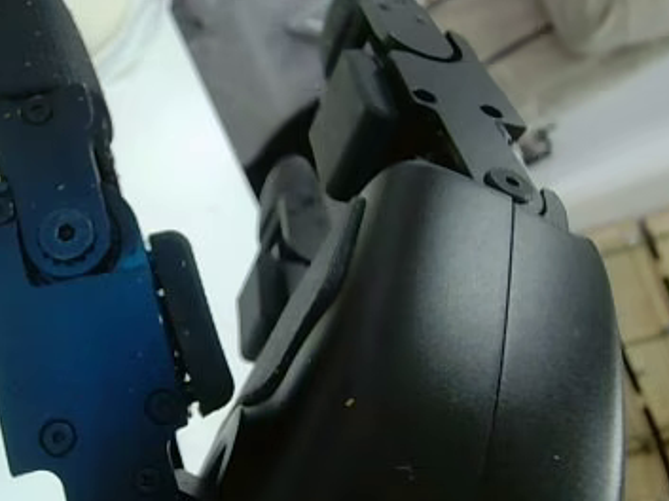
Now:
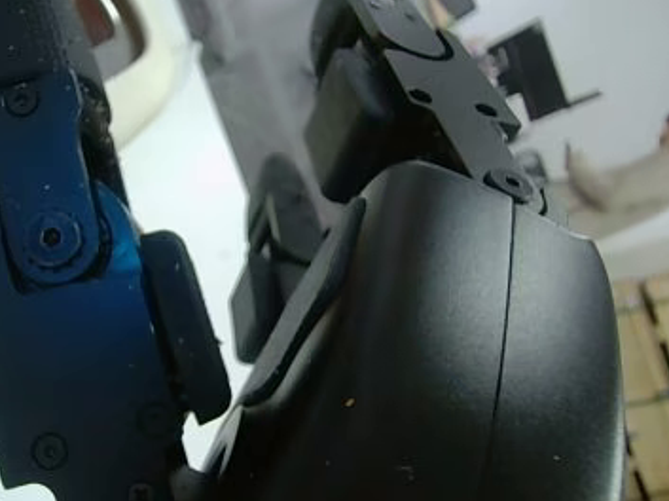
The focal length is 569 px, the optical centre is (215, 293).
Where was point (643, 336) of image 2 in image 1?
[645, 273]
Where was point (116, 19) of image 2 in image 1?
out of view
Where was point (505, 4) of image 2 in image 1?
out of view
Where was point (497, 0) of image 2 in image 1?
out of view
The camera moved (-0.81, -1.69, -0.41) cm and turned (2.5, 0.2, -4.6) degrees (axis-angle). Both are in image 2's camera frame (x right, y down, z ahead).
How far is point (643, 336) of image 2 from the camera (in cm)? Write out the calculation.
Same point in image 1: (645, 273)
Lens distortion: small
With the camera's turn undone = (645, 273) rotated by (-2.5, -0.2, 4.6) degrees = (641, 332)
Disparity in y = 332 - 336 = -4 px, too small to triangulate
Depth ≈ 244.7 cm
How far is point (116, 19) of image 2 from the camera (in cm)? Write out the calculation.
Same point in image 1: out of view, so can't triangulate
Depth ≈ 18.5 cm
